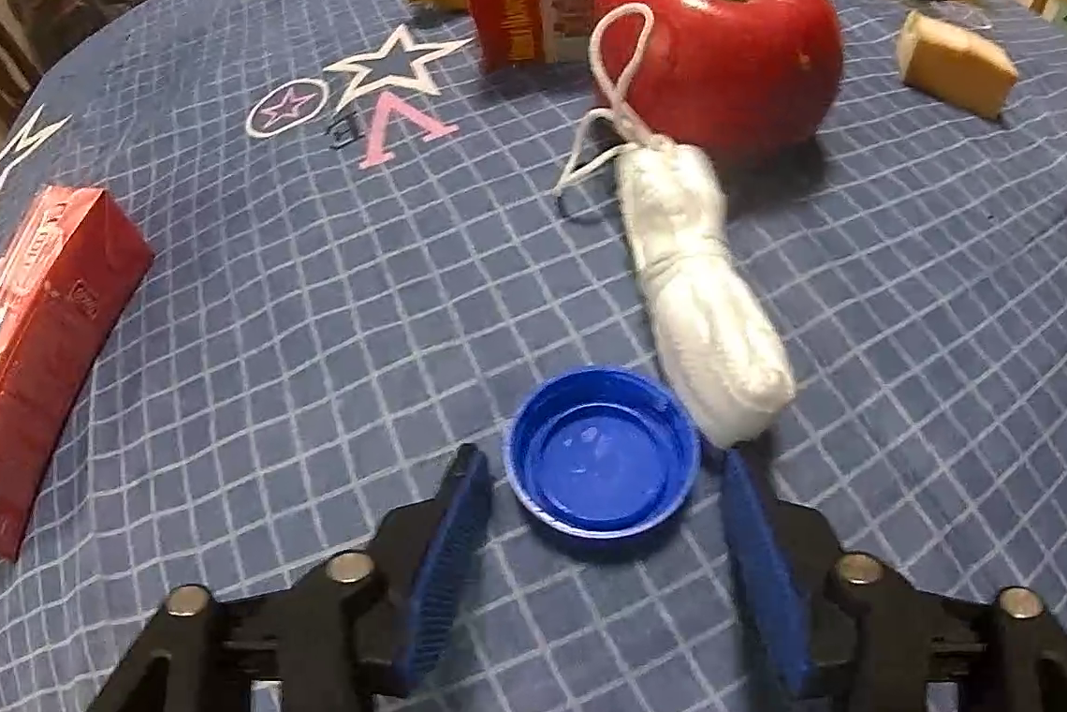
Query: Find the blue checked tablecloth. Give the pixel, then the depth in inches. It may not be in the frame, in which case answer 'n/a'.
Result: (x=326, y=328), 6 inches
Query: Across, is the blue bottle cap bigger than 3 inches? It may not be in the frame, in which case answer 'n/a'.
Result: no
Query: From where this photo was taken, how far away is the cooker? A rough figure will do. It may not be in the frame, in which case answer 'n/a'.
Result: n/a
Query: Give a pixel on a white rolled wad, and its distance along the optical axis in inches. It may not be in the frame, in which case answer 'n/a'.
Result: (x=700, y=290), 5 inches
